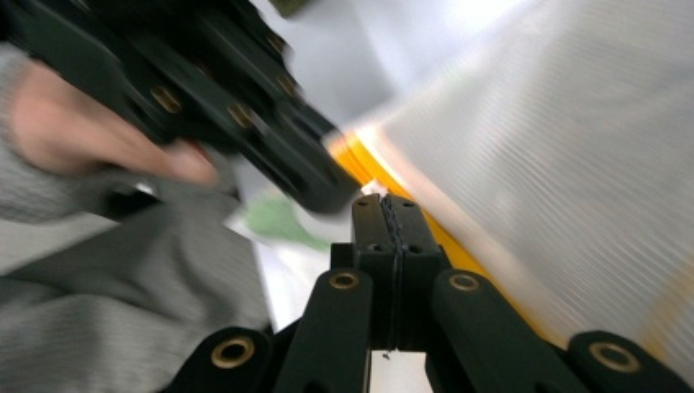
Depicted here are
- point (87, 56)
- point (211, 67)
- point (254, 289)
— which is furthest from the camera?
point (254, 289)

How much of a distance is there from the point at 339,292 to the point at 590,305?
4.67 inches

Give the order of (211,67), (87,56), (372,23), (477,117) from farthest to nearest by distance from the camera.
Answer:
1. (372,23)
2. (477,117)
3. (211,67)
4. (87,56)

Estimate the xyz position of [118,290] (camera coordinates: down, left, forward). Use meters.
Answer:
(0.090, 0.216, 0.336)

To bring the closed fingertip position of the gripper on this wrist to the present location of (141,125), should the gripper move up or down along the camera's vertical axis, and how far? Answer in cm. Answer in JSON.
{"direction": "up", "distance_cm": 3.0}

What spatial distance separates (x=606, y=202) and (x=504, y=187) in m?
0.038

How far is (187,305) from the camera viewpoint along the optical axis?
320 millimetres

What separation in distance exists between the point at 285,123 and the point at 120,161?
79 millimetres

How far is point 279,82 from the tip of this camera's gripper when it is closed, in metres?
0.068

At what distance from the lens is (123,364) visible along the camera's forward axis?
276 millimetres

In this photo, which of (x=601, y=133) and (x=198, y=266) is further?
(x=198, y=266)

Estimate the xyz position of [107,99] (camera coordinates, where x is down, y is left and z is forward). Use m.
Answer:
(-0.032, 0.080, 0.118)

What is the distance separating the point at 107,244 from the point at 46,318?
134mm

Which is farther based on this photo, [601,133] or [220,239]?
[220,239]

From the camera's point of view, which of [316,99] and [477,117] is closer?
[477,117]

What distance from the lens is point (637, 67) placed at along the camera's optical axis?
15.1 centimetres

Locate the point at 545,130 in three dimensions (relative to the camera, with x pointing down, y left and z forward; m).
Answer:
(-0.030, -0.090, 0.159)

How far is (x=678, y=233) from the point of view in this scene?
13.0cm

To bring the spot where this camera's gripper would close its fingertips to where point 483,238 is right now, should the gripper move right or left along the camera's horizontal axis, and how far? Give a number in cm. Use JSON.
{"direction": "right", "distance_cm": 5.2}

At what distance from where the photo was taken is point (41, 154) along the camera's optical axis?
15.7 cm

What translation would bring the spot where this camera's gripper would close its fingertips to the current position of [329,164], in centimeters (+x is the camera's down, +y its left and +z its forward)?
(-1.7, 1.5, 1.1)

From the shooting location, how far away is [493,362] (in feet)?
0.161

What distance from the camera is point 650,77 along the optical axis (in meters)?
0.148

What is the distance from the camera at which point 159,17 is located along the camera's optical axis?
0.430 ft

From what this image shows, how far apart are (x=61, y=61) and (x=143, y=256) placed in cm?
31.6

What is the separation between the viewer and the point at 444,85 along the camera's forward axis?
0.188 meters

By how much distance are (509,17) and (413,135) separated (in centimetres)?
7.8
